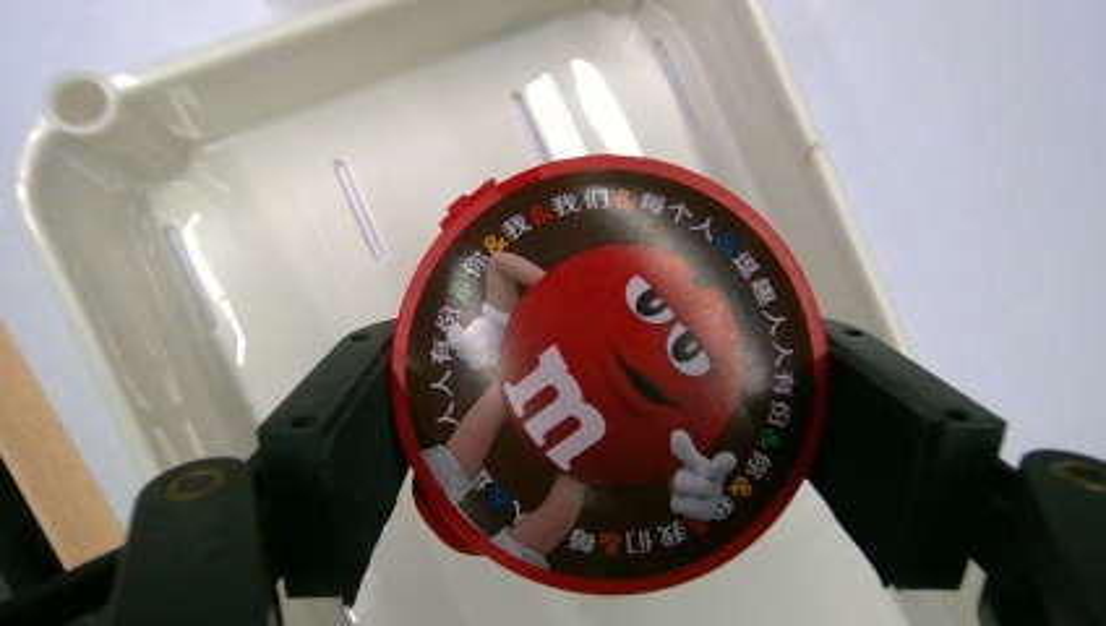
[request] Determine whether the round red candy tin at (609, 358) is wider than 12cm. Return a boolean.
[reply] False
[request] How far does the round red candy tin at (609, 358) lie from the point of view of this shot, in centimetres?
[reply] 8.0
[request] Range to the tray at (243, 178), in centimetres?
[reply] 18.0
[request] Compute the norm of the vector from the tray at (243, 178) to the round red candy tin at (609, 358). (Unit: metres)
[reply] 0.154
